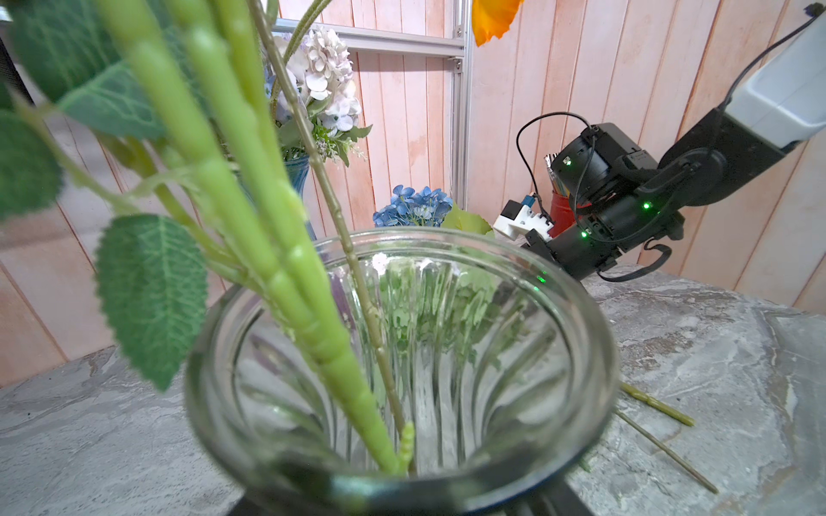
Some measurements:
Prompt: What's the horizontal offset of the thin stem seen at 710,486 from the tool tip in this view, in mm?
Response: 231mm to the right.

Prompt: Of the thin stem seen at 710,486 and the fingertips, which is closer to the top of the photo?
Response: The fingertips.

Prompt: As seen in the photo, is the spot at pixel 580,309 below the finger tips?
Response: No.

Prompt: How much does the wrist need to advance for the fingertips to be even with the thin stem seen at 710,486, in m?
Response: Around 0.062m.

